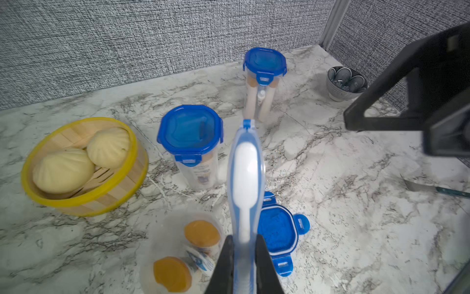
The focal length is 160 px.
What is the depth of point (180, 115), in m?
0.233
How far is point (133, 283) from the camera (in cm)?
24.3
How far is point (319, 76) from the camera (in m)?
0.555
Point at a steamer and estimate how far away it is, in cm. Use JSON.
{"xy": [76, 203], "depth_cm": 24.0}
